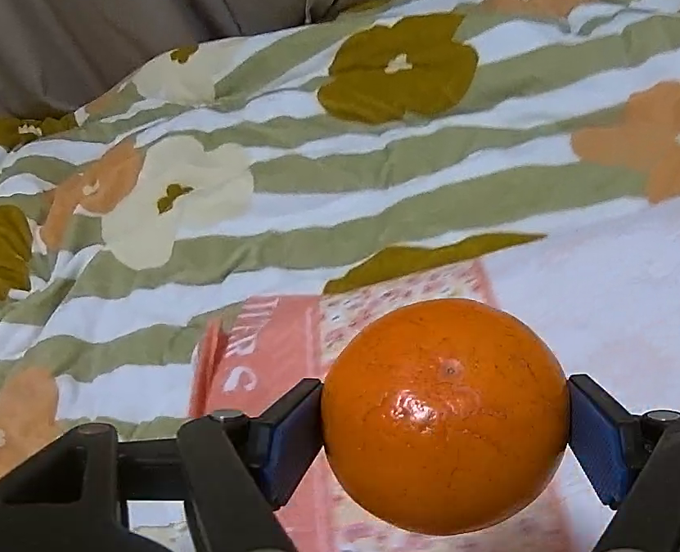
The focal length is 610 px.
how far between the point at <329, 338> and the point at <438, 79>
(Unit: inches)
24.2 inches
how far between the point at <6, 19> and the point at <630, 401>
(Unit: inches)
58.8 inches
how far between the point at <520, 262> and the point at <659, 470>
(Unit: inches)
11.8 inches
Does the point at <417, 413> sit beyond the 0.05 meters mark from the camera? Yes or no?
yes
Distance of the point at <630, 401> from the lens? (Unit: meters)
I'd estimate 0.280 meters.
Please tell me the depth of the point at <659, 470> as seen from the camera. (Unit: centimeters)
Around 7.9 centimeters.
